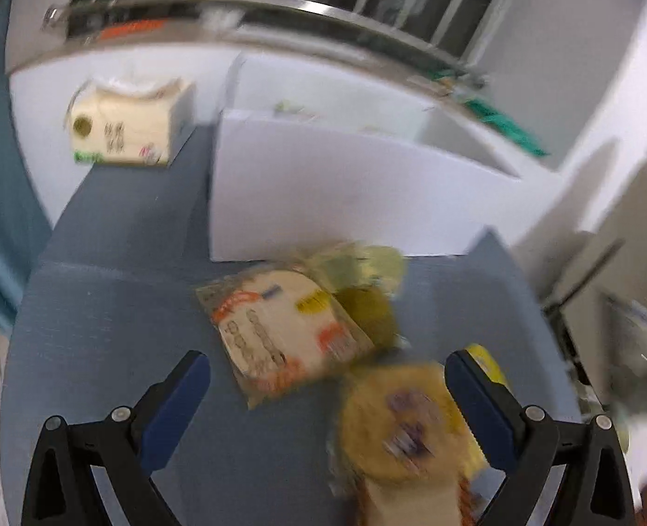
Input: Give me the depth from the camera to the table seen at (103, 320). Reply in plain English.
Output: Close to 5.8 inches.
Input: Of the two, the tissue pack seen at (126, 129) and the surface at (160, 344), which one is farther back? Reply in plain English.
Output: The tissue pack seen at (126, 129), it's more distant.
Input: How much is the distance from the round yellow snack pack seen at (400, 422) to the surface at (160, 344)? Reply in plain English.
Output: approx 6.0 inches
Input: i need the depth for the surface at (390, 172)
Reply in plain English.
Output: The depth is 7.1 inches.
